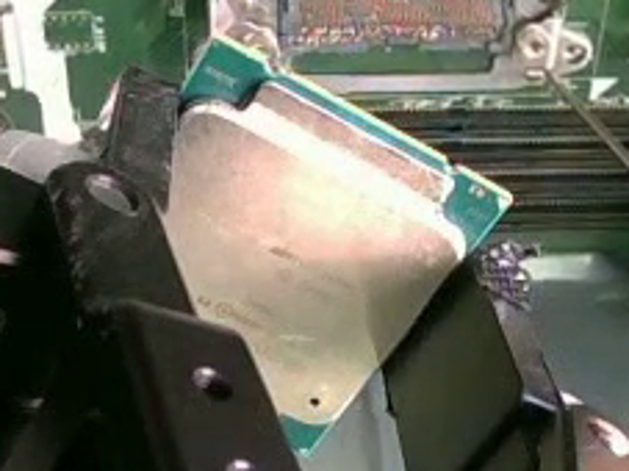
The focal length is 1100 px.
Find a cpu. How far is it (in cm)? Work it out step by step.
Position in the image: (317, 239)
Opposite edges: (175, 132), (408, 324)
Apparent size = √((408 - 175)² + (324 - 132)²) = 302 px
True size ≈ 4.2 cm
Depth = focal length · true size / apparent size = 1100 · 4.2 / 302 = 15.3 cm
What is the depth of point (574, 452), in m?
0.115
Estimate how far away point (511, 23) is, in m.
0.277
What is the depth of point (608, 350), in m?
0.293
